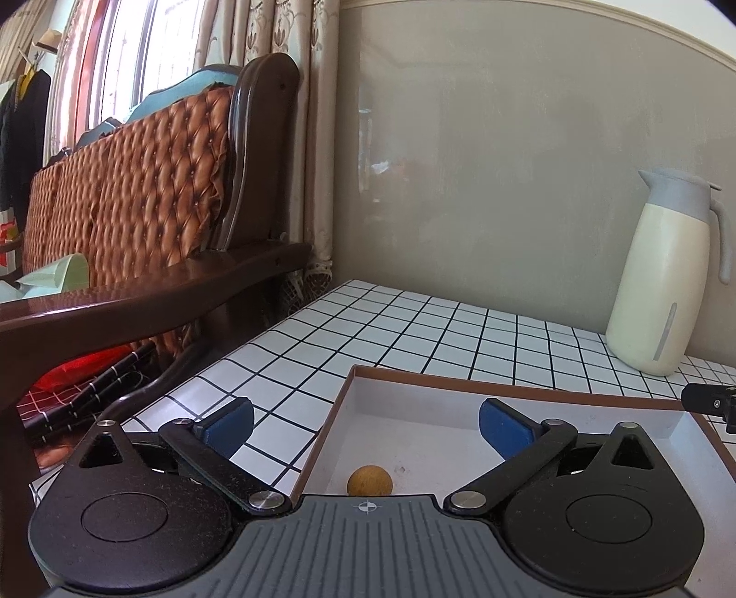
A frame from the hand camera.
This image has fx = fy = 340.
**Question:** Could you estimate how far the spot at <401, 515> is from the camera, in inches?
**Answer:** 2.3 inches

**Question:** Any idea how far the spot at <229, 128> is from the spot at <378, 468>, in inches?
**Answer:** 20.0 inches

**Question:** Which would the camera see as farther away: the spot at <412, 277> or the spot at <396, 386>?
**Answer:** the spot at <412, 277>

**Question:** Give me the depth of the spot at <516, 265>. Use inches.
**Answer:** 20.5 inches

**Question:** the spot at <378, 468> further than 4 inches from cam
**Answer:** yes

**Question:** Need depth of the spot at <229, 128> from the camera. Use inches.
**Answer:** 17.5 inches

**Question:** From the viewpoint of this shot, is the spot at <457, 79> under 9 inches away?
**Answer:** no

